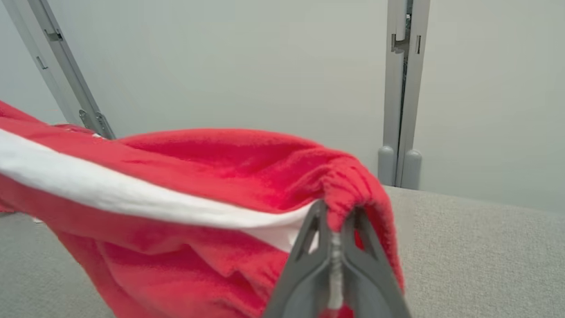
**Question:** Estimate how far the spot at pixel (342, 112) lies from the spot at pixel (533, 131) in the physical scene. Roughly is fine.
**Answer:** 42 cm

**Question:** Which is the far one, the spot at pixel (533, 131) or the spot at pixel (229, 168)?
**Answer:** the spot at pixel (533, 131)

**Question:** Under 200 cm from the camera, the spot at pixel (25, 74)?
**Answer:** yes

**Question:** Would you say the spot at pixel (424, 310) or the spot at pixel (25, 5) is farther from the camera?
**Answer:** the spot at pixel (25, 5)

